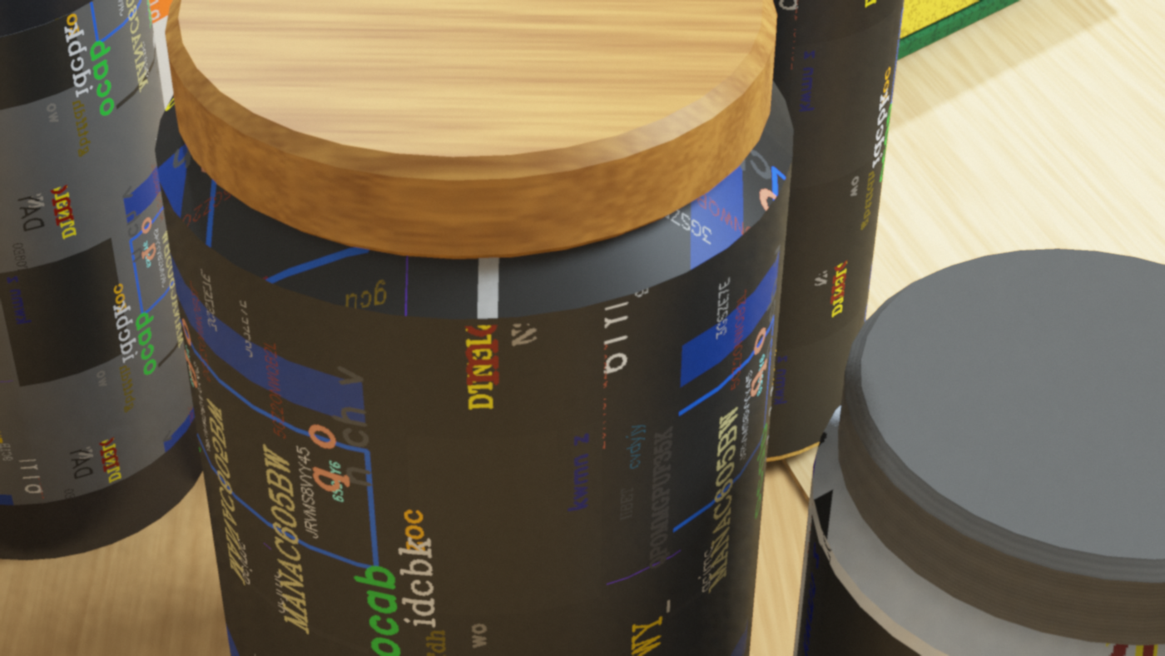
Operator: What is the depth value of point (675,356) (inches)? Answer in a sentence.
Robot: The camera is 10.1 in from point (675,356).
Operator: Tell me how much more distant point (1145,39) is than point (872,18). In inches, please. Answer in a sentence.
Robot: The gap is 7.9 in.
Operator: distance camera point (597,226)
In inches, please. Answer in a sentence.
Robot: That's 9.5 in.
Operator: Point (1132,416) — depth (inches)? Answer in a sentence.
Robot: Its depth is about 10.3 in.
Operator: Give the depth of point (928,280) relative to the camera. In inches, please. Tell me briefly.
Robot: Looks like 11.2 in.
